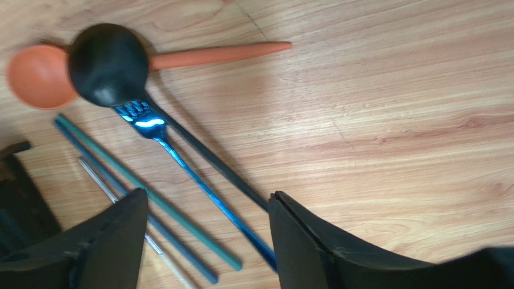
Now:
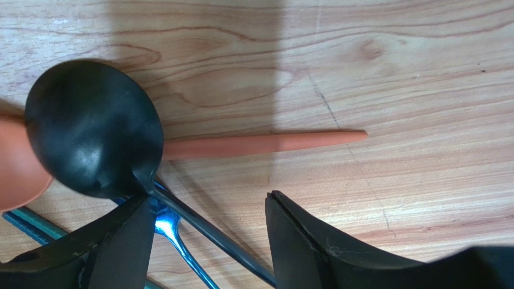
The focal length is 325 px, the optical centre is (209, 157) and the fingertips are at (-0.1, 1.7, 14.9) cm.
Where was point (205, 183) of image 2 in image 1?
[180, 94]
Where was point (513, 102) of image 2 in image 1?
[409, 7]
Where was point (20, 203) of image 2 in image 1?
[62, 104]
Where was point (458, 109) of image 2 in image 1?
[363, 18]
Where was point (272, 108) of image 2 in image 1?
[215, 28]
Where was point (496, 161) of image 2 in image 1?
[419, 65]
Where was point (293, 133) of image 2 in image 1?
[235, 46]
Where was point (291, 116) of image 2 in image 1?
[231, 34]
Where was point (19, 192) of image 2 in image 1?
[61, 96]
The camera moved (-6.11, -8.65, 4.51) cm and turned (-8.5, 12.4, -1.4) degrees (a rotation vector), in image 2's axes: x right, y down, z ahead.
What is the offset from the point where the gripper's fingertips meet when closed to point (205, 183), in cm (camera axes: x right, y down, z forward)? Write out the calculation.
Same point in image 1: (180, 94)
Lens distortion: small
Corrected for the turn = (180, 94) rotated by (8.5, -12.4, 1.4) degrees = (106, 36)
Disparity in y = 36 − 183 = -147 px
Pixels from centre = 36 − 157 = -121 px
Depth = (focal length × move down − pixels from centre × move ahead) / disparity = (325 × (-8.65) − (-121) × 4.51) / (-147) = (-2811.25 − (-545.71)) / (-147) = -2265.54 / (-147) = 15.4 cm
Right of the camera = (x − centre x) × depth / focal length = (205 − 209) × 15.4 / 325 = -0.2 cm
Down from the camera = (y − centre y) × depth / focal length = (183 − 157) × 15.4 / 325 = 1.2 cm
Offset = (right, down, depth) − fingertips = (-0.2, 1.2, 15.4) − (-0.1, 1.7, 14.9) = (-0.1, -0.5, 0.5) cm
Would the fingertips close on that exact spot? maybe
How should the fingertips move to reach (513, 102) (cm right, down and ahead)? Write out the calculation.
Same point in image 1: (409, 7)
Lens distortion: small
Corrected for the turn = (409, 7) rotated by (8.5, -12.4, 1.4) degrees = (337, -32)
Disparity in x = 337 − 513 = -176 px
Pixels from centre = 337 − 209 = 128 px
Depth = (focal length × move right − pixels from centre × move ahead) / disparity = (325 × (-6.11) − 128 × 4.51) / (-176) = (-1985.75 − 577.28) / (-176) = -2563.03 / (-176) = 14.6 cm
Right of the camera = (x − centre x) × depth / focal length = (513 − 209) × 14.6 / 325 = 13.7 cm
Down from the camera = (y − centre y) × depth / focal length = (102 − 157) × 14.6 / 325 = -2.5 cm
Offset = (right, down, depth) − fingertips = (13.7, -2.5, 14.6) − (-0.1, 1.7, 14.9) = (13.8, -4.2, -0.3) cm
Would the fingertips close on that exact spot? no
